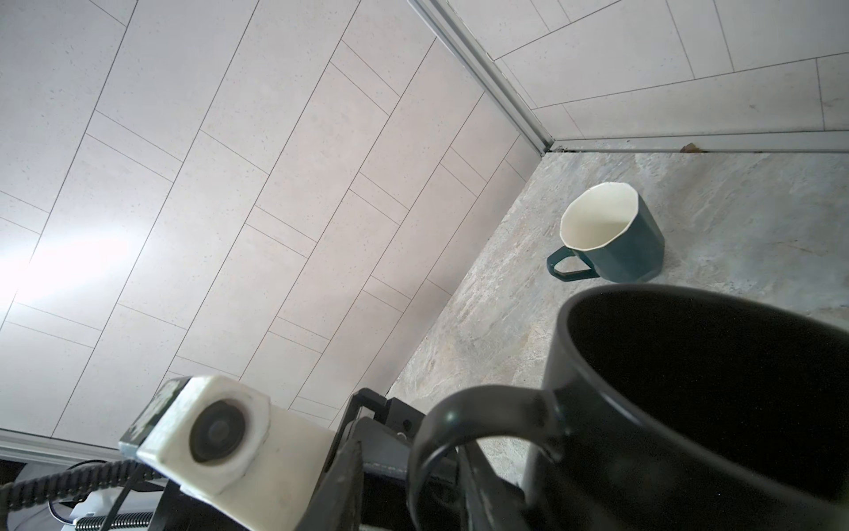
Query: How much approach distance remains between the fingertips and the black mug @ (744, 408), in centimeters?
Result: 0.5 cm.
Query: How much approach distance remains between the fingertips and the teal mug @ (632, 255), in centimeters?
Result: 23.9 cm.
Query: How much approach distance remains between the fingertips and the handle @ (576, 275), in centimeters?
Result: 29.3 cm.
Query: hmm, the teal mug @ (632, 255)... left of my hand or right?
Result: Right.
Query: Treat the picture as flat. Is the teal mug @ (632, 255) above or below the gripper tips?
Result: Above.
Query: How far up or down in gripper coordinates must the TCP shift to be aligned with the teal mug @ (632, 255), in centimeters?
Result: 3.0 cm down.
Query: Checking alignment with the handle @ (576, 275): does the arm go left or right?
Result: Right.
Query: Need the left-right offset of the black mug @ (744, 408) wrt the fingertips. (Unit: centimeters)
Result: 10.8 cm right.
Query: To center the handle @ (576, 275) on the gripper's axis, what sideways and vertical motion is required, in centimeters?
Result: 22.5 cm right, then 7.8 cm down.
